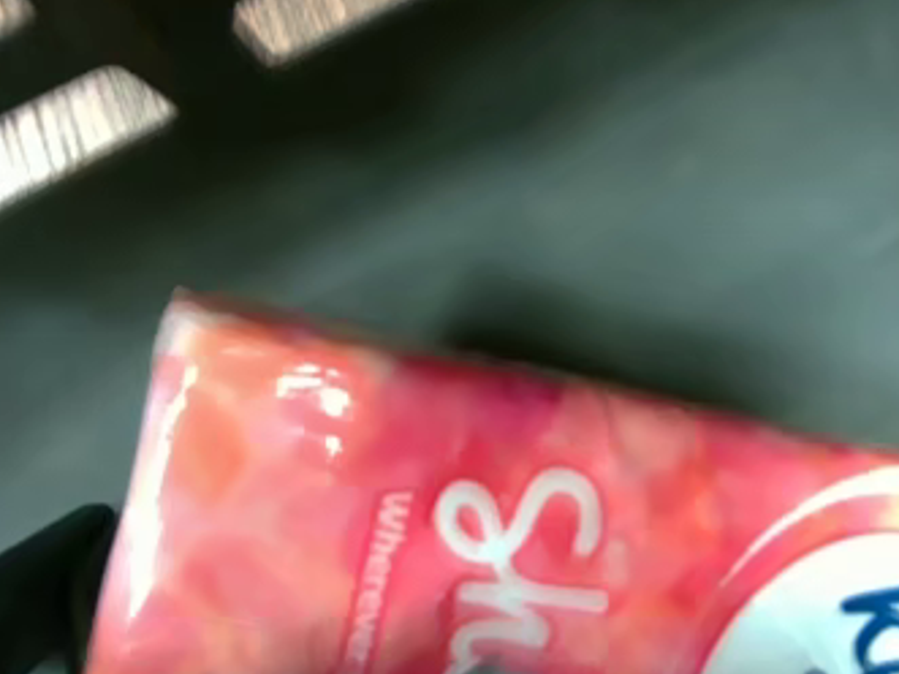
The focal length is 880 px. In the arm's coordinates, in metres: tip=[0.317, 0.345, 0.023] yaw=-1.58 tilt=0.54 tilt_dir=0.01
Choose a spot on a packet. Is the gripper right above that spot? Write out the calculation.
Packet: pixel (446, 544)
Going straight down, the gripper lands at: (514, 550)
Error right in the image ≈ -0.005 m
Error up in the image ≈ 0.008 m
Image right, in the arm's axes = (cos(yaw), sin(yaw)) = (cos(-1.58), sin(-1.58)) = (-0.009, -1.000)
Image up, in the arm's axes = (-sin(yaw), cos(yaw)) = (1.000, -0.009)
Move = error right × image right + error up × image up = -0.005 × (-0.009, -1.000) + 0.008 × (1.000, -0.009) = (0.008, 0.005) m
New position = tip + move = (0.317, 0.345) + (0.008, 0.005) = (0.325, 0.350) m
Distance to move = √(0.008² + 0.005²) = 0.009 m
Lined up (within 0.02 m)? 0.009 < 0.02, so yes
